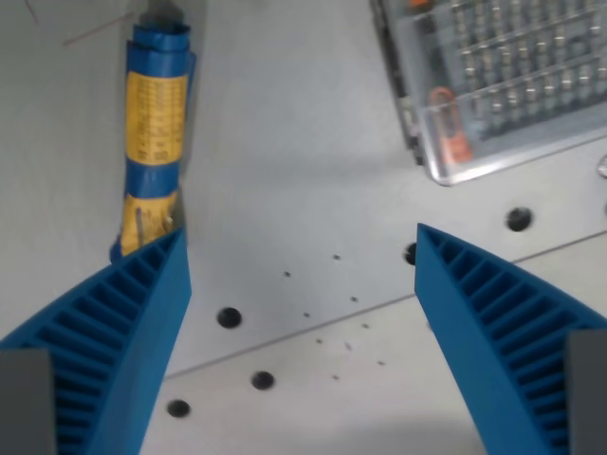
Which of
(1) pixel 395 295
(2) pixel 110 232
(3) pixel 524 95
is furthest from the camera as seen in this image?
(1) pixel 395 295

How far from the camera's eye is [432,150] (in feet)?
1.128

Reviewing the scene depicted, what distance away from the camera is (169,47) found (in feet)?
0.988

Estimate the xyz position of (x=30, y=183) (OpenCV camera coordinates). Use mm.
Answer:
(-175, -32, 368)

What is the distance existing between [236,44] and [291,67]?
3.4cm

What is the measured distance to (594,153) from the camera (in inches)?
14.54

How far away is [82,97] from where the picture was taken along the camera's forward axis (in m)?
0.345

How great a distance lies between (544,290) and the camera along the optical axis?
0.360 ft

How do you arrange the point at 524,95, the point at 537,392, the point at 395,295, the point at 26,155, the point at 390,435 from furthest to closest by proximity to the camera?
the point at 390,435 → the point at 395,295 → the point at 26,155 → the point at 524,95 → the point at 537,392

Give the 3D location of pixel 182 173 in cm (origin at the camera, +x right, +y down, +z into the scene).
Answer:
(-7.9, -3.8, 36.7)

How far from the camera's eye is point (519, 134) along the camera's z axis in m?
0.341

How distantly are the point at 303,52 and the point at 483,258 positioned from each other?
24.3 cm

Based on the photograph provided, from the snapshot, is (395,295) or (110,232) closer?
(110,232)

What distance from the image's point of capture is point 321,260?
0.397m

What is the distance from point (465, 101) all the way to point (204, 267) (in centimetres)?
20.1

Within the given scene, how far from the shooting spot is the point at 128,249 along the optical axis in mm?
355

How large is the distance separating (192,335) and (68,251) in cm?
10.3

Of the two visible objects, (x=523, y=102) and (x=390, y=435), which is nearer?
(x=523, y=102)

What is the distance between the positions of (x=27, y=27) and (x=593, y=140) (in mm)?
335

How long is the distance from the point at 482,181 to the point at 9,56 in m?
0.297

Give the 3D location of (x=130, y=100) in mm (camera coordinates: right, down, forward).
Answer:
(-97, -73, 318)

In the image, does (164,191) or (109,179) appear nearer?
(164,191)

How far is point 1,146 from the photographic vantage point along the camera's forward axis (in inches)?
14.04
